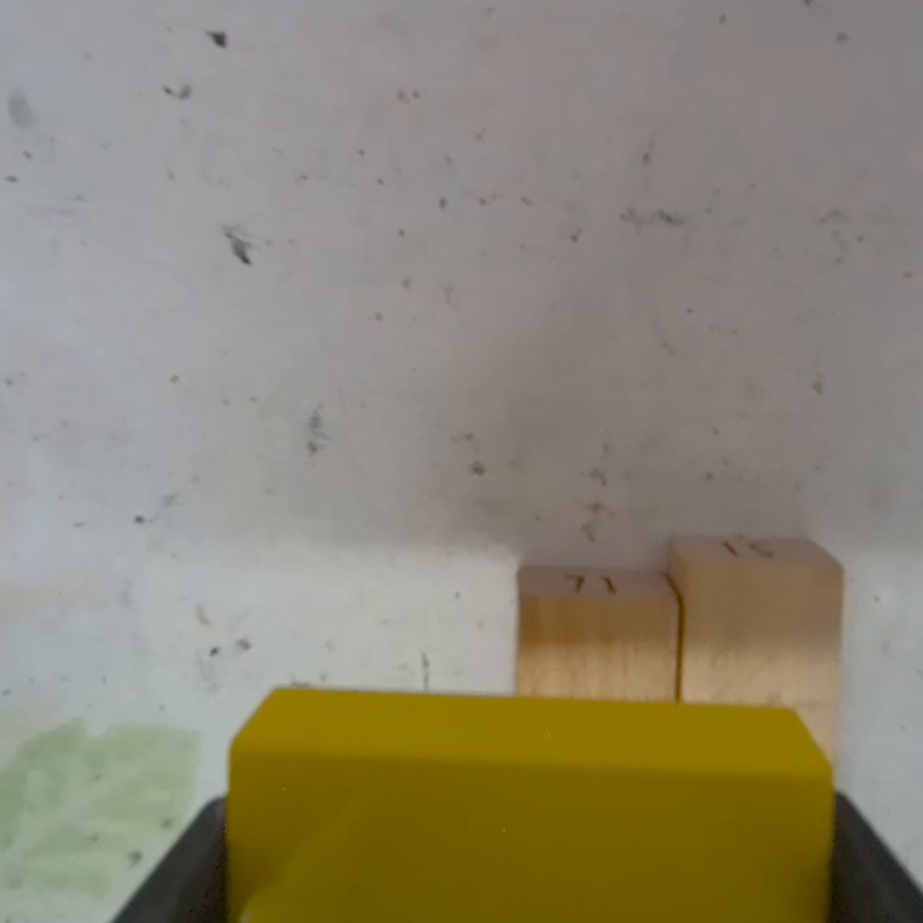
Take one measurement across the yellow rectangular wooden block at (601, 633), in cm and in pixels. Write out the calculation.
True span ≈ 2.4 cm
Edge pixels: (518, 632), (677, 635)
Span in pixels = √((677 − 518)² + (635 − 632)²) = 159 px
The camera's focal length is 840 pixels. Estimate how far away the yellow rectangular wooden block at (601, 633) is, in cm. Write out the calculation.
Distance from the camera = focal length × true span ÷ span in pixels = 840 × 2.4 ÷ 159 = 12.7 cm
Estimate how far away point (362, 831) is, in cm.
8.3
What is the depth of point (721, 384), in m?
0.140
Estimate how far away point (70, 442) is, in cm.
13.8
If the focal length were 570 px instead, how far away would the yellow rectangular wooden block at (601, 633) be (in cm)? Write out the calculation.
Distance from the camera = focal length × true span ÷ span in pixels = 570 × 2.4 ÷ 159 = 8.6 cm
